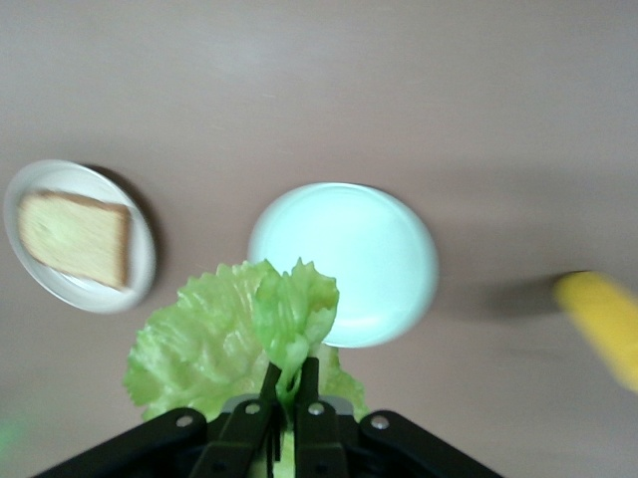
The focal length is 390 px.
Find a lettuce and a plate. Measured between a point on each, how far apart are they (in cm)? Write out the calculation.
Lettuce: pixel (202, 353), depth ≈ 16.1 cm
Plate: pixel (54, 174), depth ≈ 46.7 cm
Gap across the image ≈ 30.5 cm
Depth gap = 46.7 - 16.1 = 30.6 cm
Straight-line distance = √(gap across the image² + depth gap²) = √(30.5² + 30.6²) = 43.2 cm
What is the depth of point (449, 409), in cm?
49.6
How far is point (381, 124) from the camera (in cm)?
39.3
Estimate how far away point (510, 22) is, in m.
0.343
